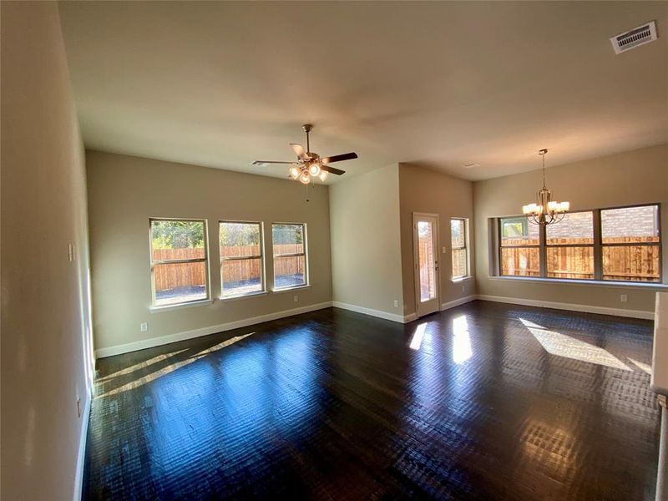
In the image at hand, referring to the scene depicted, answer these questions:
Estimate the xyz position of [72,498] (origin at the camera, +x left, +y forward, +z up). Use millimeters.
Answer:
(1379, 1544, -1309)

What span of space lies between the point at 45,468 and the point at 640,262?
7.67 meters

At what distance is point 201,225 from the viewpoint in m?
5.00

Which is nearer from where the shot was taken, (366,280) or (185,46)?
(185,46)

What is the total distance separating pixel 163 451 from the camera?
2.19 m

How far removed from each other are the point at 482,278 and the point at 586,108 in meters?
4.46

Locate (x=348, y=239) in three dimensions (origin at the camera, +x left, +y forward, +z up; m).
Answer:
(-0.31, 6.31, 0.24)

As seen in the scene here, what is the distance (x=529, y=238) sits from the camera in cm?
647

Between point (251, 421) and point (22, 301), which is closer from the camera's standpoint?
point (22, 301)

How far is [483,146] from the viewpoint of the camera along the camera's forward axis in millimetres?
4402

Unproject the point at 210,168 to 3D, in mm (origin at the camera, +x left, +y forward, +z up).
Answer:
(2132, 5039, 1414)

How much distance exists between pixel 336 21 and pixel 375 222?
400 cm

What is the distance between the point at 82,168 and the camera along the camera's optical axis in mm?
3496

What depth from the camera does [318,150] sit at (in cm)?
433

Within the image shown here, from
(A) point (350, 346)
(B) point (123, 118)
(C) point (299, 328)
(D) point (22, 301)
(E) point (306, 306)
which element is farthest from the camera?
(E) point (306, 306)

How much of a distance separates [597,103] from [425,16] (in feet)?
8.39

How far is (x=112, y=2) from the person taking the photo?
66.2 inches

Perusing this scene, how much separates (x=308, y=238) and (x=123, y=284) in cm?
335

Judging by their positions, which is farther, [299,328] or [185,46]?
[299,328]

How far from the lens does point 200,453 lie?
2148mm

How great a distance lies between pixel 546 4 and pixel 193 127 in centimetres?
334

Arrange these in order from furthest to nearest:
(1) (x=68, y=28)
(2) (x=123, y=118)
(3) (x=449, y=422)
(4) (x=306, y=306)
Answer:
(4) (x=306, y=306)
(2) (x=123, y=118)
(3) (x=449, y=422)
(1) (x=68, y=28)

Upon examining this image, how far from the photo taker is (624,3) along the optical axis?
6.04 feet
